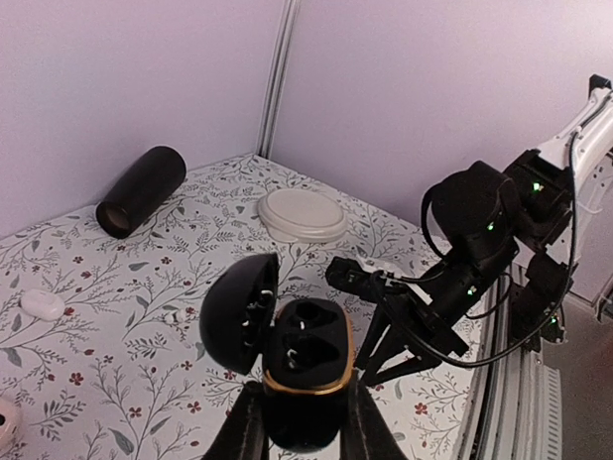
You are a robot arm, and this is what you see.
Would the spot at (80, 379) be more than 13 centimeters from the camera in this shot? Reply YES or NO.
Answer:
YES
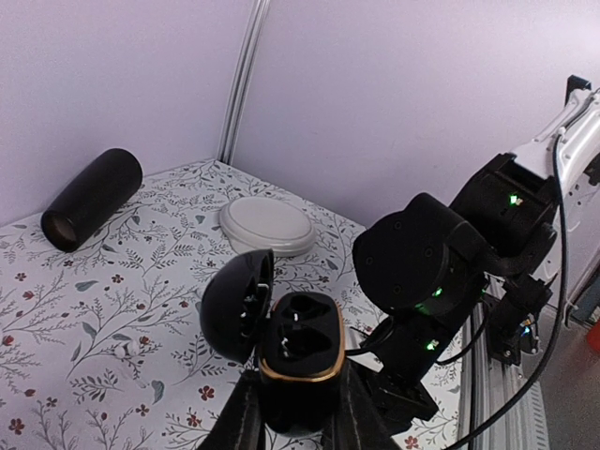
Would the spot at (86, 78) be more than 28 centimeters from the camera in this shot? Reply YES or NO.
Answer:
YES
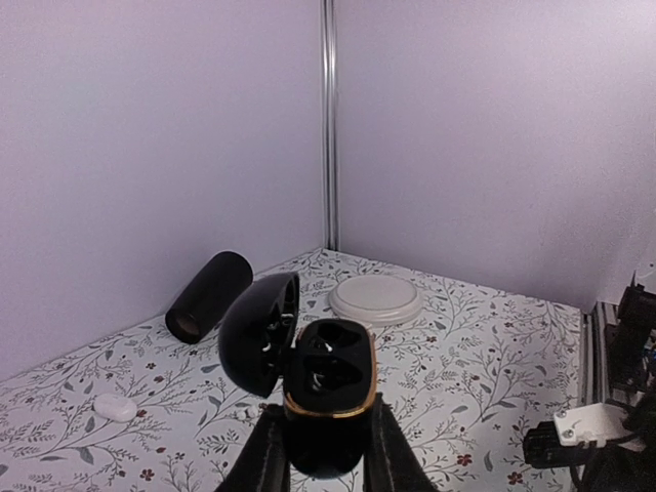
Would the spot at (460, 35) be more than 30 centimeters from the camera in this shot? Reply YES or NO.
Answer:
YES
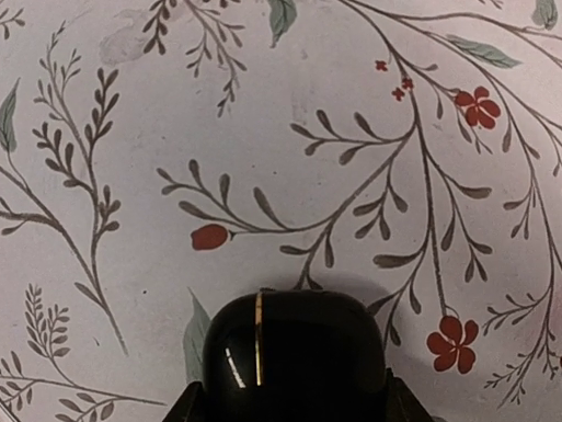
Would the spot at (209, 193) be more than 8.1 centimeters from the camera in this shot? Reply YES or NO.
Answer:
YES
